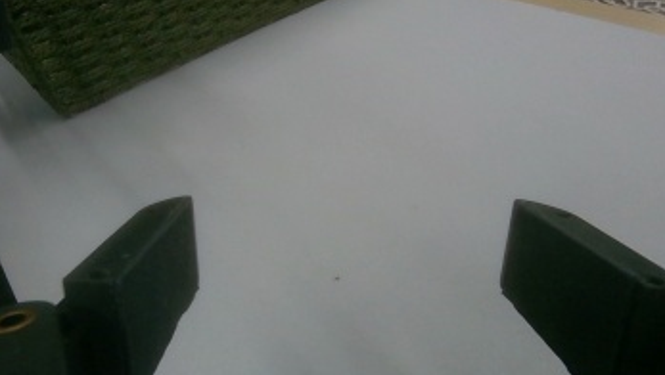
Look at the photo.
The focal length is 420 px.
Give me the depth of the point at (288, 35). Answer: Approx. 0.414 m.
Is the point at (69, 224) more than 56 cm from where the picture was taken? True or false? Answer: False.
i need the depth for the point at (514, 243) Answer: Approx. 0.096 m.
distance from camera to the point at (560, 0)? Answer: Approx. 0.467 m.
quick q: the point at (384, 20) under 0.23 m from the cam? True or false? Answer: False.
